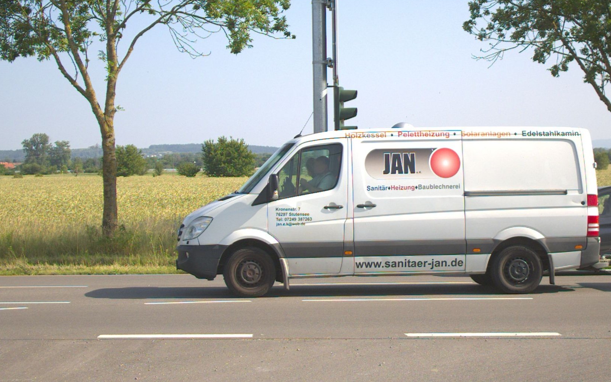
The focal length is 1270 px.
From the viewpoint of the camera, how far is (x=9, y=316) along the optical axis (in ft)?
48.1

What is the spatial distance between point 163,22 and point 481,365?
2425 cm

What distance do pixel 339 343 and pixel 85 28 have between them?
25320 millimetres

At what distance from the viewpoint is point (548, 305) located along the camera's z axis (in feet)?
52.3

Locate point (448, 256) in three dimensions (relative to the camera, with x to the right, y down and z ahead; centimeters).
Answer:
(193, 88, 1719)

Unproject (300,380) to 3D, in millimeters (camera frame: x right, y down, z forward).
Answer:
(-40, 1433, 9691)

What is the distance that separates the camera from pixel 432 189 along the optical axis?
17.2m

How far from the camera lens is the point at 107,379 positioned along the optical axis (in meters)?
9.69

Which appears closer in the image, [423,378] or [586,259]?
[423,378]

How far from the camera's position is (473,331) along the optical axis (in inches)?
508

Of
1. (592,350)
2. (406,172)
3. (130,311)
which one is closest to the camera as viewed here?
(592,350)

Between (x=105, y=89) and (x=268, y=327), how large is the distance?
2013cm

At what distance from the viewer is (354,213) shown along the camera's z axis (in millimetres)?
17142

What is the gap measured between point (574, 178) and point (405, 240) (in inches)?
97.4

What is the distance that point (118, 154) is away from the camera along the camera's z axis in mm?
32980

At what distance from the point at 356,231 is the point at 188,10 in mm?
17636

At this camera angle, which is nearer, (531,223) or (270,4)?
(531,223)

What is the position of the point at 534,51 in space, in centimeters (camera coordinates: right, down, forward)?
(581, -351, 3226)

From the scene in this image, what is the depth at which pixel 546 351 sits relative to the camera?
11364 millimetres

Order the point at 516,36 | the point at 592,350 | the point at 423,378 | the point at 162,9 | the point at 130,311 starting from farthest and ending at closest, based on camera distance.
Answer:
1. the point at 516,36
2. the point at 162,9
3. the point at 130,311
4. the point at 592,350
5. the point at 423,378

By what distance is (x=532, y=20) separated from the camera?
37.3 metres

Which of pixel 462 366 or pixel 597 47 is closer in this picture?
pixel 462 366

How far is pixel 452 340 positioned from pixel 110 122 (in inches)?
858
